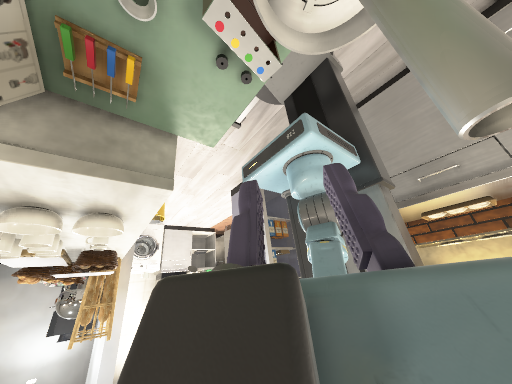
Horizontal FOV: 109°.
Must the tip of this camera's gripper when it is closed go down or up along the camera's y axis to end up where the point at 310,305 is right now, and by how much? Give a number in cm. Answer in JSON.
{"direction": "down", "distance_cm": 3.2}

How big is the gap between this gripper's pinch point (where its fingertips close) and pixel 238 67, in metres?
0.427

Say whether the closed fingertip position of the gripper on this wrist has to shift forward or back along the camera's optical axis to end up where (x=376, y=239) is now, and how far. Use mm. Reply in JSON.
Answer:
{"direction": "back", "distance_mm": 51}

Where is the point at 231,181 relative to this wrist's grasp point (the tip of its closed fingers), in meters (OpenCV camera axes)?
(-0.322, -0.134, 2.287)

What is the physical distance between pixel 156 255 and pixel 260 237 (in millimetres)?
3956

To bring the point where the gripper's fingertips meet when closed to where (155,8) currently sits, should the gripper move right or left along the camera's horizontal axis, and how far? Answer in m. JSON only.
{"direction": "left", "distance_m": 0.169}

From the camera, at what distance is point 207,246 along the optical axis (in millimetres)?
4486

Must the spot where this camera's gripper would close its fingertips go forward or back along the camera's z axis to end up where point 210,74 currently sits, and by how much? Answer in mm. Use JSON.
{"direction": "forward", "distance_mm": 320}

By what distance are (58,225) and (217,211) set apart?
9.290ft

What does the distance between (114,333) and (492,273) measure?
219.4 centimetres

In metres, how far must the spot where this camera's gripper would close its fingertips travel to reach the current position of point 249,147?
1.759

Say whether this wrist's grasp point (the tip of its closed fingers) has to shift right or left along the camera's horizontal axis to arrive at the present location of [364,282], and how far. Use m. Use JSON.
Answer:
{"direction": "right", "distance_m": 0.025}

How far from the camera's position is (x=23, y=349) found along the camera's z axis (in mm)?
2504

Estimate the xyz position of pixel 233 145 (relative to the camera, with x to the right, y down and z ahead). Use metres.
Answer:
(-0.216, -0.446, 1.769)

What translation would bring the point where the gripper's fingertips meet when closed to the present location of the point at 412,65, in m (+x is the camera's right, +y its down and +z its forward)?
(0.106, -0.086, 0.010)

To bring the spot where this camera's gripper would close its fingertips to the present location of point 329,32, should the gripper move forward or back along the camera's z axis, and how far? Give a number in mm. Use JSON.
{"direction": "forward", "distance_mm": 193}

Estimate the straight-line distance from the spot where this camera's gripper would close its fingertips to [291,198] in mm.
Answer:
684

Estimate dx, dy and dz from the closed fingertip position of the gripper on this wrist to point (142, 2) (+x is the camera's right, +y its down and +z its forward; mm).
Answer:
(-198, -323, 198)

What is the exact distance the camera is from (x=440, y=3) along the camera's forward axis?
0.115 metres

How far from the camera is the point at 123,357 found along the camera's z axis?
3031 mm
